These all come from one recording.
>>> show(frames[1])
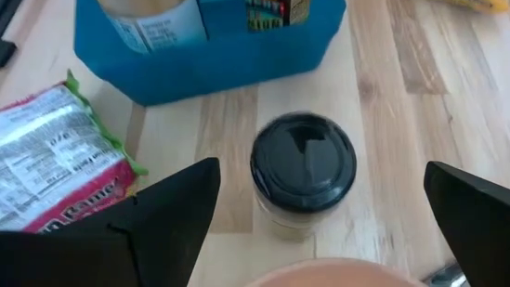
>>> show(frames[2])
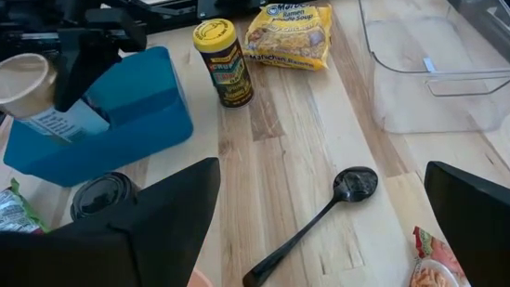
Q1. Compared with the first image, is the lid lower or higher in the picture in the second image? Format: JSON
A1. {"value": "higher"}

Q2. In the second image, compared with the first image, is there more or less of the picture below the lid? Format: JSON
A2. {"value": "more"}

